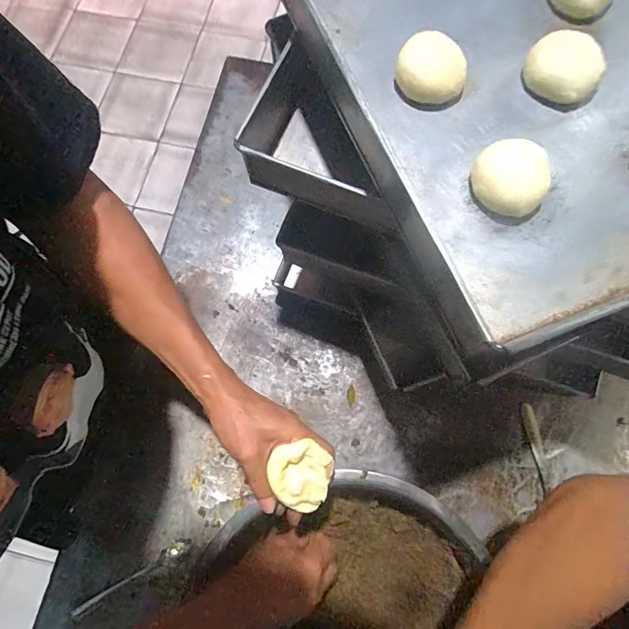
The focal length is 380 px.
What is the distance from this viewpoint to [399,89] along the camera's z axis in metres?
0.327

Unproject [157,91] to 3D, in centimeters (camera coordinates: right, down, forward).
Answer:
(-65.4, -93.3, 160.5)

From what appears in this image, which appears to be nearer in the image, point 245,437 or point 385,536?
point 245,437

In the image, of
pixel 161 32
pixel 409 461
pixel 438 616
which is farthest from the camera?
pixel 161 32

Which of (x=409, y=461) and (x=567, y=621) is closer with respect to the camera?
(x=567, y=621)

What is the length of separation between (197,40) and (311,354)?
1.756 meters

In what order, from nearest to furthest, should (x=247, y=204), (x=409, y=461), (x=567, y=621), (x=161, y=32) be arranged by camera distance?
(x=567, y=621)
(x=409, y=461)
(x=247, y=204)
(x=161, y=32)

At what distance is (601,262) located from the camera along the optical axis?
0.945 feet

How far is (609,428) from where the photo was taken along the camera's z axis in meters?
0.531

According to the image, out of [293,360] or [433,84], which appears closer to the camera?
[433,84]

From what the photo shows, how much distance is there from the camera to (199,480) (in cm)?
53.4

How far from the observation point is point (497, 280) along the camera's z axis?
0.286 metres

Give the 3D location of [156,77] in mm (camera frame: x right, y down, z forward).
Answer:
(-665, -997, 1615)

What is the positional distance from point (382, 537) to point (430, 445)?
136mm

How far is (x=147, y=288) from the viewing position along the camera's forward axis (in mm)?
364

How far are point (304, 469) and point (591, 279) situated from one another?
29.0 centimetres

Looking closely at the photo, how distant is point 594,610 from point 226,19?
2.262 metres

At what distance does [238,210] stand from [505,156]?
446 millimetres

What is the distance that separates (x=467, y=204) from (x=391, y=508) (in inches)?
14.42

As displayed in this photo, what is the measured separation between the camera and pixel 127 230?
353 mm

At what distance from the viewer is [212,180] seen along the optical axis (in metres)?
0.647

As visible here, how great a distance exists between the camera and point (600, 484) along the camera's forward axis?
29.1 centimetres

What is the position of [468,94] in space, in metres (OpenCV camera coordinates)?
(0.129, -0.184, 0.322)
